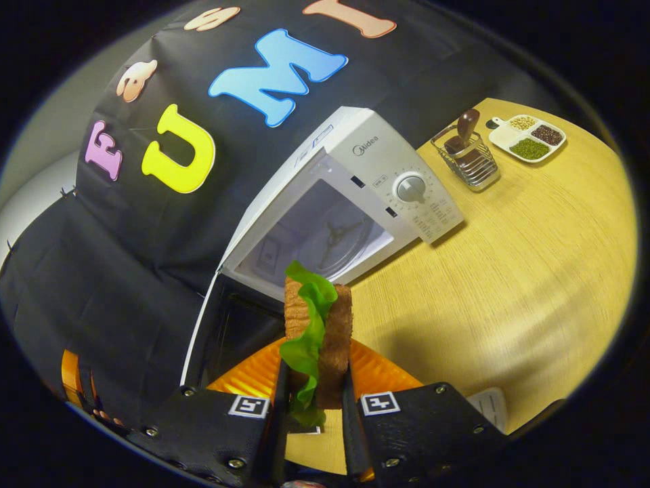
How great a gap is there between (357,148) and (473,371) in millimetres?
328

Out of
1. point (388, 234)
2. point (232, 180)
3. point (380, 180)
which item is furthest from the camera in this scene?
point (232, 180)

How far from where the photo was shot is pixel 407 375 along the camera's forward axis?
8.4 cm

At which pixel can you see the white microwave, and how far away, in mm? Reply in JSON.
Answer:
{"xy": [351, 196], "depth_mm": 309}

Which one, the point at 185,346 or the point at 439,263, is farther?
the point at 185,346

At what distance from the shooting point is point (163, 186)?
0.627 meters

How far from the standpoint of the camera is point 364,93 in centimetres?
45.1

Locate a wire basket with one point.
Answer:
[466, 159]

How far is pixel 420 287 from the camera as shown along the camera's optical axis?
1.033 ft

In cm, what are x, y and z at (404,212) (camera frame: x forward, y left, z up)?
(29.1, -11.3, 5.1)

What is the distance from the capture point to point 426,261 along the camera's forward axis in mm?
337

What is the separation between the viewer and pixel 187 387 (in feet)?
0.189

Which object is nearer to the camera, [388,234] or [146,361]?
[388,234]

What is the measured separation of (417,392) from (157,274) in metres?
1.285

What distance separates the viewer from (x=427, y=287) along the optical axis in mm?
305

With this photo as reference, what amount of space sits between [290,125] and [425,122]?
386mm

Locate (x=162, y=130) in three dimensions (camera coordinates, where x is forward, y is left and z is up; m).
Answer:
(0.487, 0.543, 0.448)

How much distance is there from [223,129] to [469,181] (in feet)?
2.125

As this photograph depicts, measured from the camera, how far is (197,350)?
0.226 metres

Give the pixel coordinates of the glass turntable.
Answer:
(338, 238)
